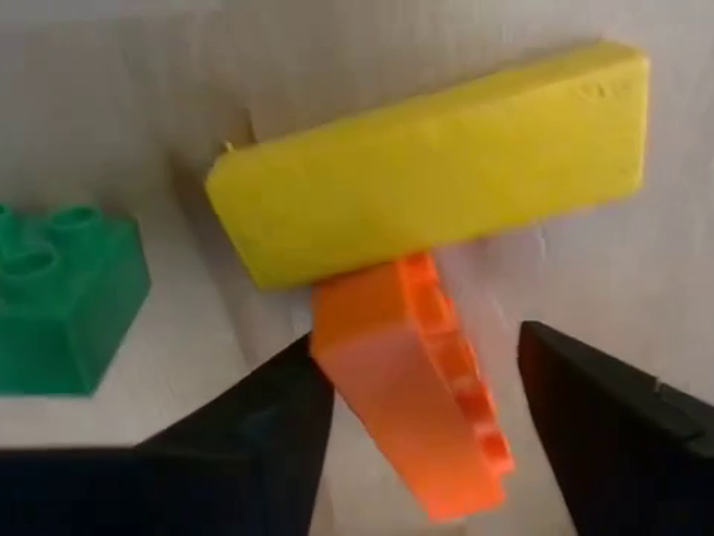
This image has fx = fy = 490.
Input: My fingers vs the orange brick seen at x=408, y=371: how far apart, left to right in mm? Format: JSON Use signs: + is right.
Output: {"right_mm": -6}
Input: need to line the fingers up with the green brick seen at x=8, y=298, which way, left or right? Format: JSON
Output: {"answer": "left"}
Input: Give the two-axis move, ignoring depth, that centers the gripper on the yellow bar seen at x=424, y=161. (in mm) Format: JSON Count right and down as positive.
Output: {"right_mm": -3, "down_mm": -44}
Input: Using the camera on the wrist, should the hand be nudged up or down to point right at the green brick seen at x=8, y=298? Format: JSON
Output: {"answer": "up"}
